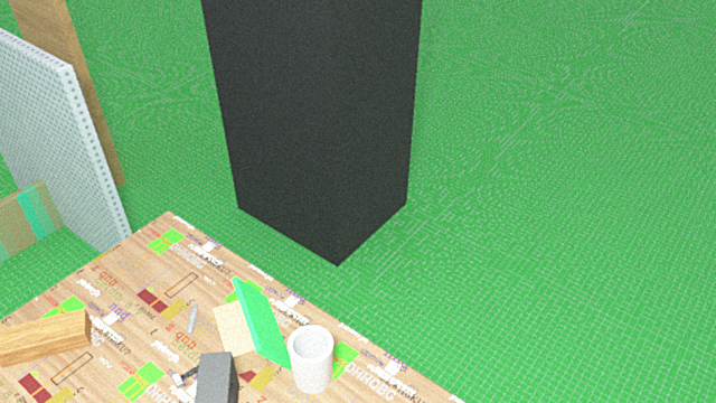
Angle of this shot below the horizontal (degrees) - 41°
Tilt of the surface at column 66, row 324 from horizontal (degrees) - 0°
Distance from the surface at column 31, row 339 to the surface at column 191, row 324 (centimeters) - 19 centimeters
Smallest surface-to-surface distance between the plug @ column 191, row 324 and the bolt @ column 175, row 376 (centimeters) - 5 centimeters
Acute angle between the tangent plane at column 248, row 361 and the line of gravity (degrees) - 0°
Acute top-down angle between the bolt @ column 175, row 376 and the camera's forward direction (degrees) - 52°
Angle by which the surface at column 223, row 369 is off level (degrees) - 1°
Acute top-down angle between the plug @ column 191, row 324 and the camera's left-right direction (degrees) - 88°
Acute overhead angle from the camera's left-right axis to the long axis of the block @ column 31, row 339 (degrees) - 19°
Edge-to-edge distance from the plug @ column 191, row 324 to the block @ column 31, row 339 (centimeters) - 12 centimeters
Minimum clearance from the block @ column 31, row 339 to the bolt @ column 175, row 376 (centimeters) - 13 centimeters
